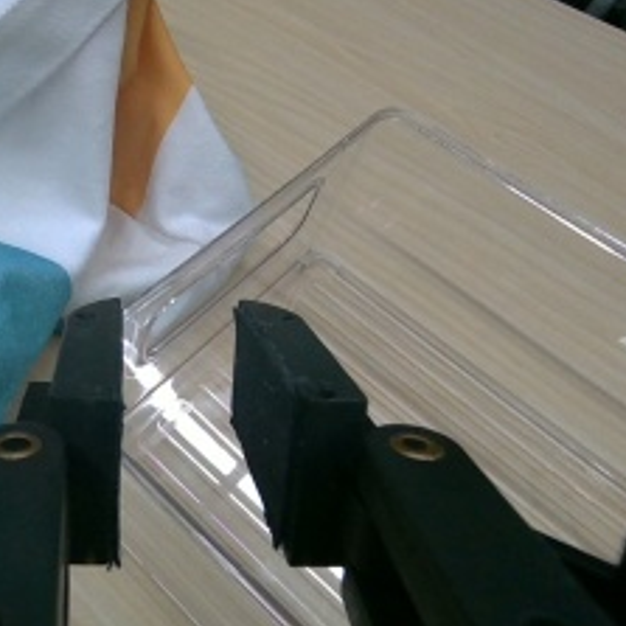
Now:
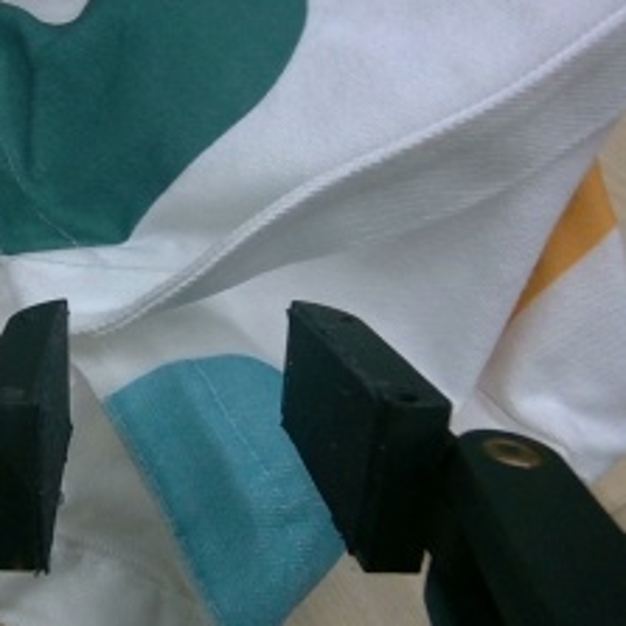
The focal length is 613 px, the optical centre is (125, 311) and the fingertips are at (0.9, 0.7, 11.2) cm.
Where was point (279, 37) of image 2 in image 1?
out of view
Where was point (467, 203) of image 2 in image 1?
[38, 78]
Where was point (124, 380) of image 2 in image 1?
out of view
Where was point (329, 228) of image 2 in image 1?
out of view
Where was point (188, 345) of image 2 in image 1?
out of view
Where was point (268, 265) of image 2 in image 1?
out of view
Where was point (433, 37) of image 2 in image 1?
out of view
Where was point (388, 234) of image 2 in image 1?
out of view
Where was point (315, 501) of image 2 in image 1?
out of view
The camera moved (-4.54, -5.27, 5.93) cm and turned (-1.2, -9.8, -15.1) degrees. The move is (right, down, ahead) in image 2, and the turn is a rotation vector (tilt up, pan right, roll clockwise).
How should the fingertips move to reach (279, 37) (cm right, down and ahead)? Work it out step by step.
Same point in image 1: out of view, so can't triangulate
Estimated depth ≈ 15.3 cm
Right of the camera = (x − centre x) × depth ÷ focal length = (279 − 125) × 15.3 ÷ 613 = 3.8 cm
Down from the camera = (y − centre y) × depth ÷ focal length = (37 − 311) × 15.3 ÷ 613 = -6.8 cm
From the fingertips = (right, down, depth) − fingertips = (3.8, -6.8, 15.3) − (0.9, 0.7, 11.2) = (2.9, -7.5, 4.1) cm
Is that point where the fingertips would close? no
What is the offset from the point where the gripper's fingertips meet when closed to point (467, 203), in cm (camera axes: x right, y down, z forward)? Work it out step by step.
Same point in image 1: (38, 78)
Lens distortion: small
Corrected for the turn = (38, 78) rotated by (1.2, 9.8, 15.1) degrees = (208, 63)
Shift in x = 208 − 467 = -259 px
Pixels from centre = 208 − 125 = 83 px
Depth = (focal length × move right − pixels from centre × move ahead) ÷ shift = (613 × (-4.54) − 83 × 5.93) ÷ (-259) = (-2783.02 − 492.19) ÷ (-259) = -3275.21 ÷ (-259) = 12.6 cm
Right of the camera = (x − centre x) × depth ÷ focal length = (467 − 125) × 12.6 ÷ 613 = 7.0 cm
Down from the camera = (y − centre y) × depth ÷ focal length = (203 − 311) × 12.6 ÷ 613 = -2.2 cm
From the fingertips = (right, down, depth) − fingertips = (7.0, -2.2, 12.6) − (0.9, 0.7, 11.2) = (6.1, -2.9, 1.4) cm
Is that point where the fingertips would close? no
